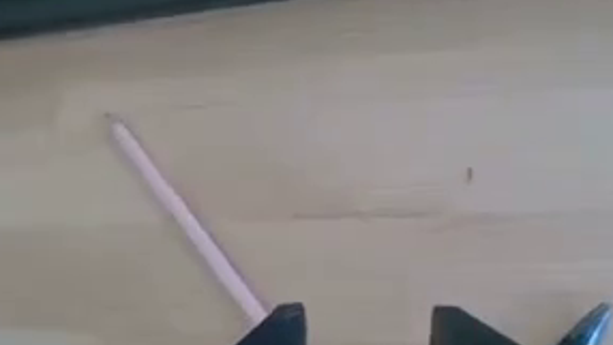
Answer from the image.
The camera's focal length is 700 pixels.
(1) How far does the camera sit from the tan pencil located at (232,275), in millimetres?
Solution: 284 mm
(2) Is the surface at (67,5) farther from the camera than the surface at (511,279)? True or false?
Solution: True
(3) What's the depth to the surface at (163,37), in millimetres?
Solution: 340 mm
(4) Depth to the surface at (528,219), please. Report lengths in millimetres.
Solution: 252 mm
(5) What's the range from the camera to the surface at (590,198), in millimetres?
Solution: 248 mm
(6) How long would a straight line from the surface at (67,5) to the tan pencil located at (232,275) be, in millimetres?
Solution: 165 mm
